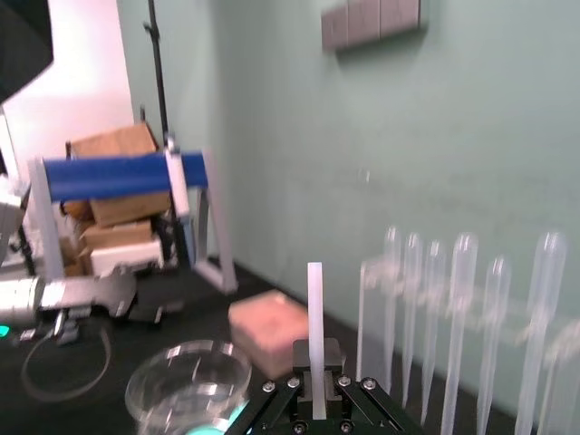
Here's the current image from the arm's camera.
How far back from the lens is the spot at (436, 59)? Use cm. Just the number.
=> 65.7
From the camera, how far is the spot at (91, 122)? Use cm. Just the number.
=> 234.4
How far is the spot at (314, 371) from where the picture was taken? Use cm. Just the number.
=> 15.4
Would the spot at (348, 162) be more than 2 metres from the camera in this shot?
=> no
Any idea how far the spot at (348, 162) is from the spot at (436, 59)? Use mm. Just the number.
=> 305
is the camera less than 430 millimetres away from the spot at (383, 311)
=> yes
